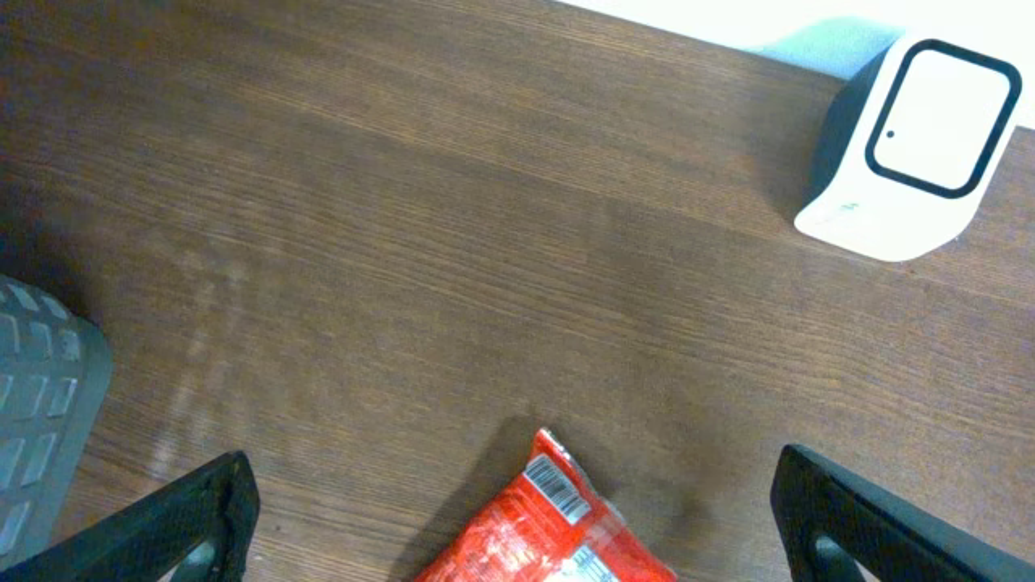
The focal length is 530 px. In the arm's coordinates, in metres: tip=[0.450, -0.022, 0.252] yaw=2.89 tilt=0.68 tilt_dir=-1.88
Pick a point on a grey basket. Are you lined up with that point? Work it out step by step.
Grey basket: pixel (55, 354)
Going straight down, the gripper lands at: (497, 429)
Offset right in the picture ≈ -0.244 m
Offset up in the picture ≈ 0.038 m
Picture right, in the arm's axes = (cos(yaw), sin(yaw)) = (cos(2.89), sin(2.89)) = (-0.969, 0.249)
Picture up, in the arm's axes = (-sin(yaw), cos(yaw)) = (-0.249, -0.969)
Move = offset right × picture right + offset up × picture up = -0.244 × (-0.969, 0.249) + 0.038 × (-0.249, -0.969) = (0.227, -0.098) m
Goal = tip + move = (0.450, -0.022) + (0.227, -0.098) = (0.677, -0.120) m
Length of the move = √(0.227² + (-0.098)²) = 0.247 m
Lined up (within 0.02 m)? 0.247 ≥ 0.02, so no
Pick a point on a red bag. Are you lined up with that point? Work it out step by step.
Red bag: pixel (547, 534)
Going straight down, the gripper lands at: (497, 429)
Offset right in the picture ≈ 0.029 m
Offset up in the picture ≈ -0.056 m
Picture right, in the arm's axes = (cos(yaw), sin(yaw)) = (cos(2.89), sin(2.89)) = (-0.969, 0.249)
Picture up, in the arm's axes = (-sin(yaw), cos(yaw)) = (-0.249, -0.969)
Move = offset right × picture right + offset up × picture up = 0.029 × (-0.969, 0.249) + (-0.056) × (-0.249, -0.969) = (-0.014, 0.061) m
Goal = tip + move = (0.450, -0.022) + (-0.014, 0.061) = (0.436, 0.039) m
Length of the move = √((-0.014)² + 0.061²) = 0.063 m
Lined up (within 0.02 m)? 0.063 ≥ 0.02, so no
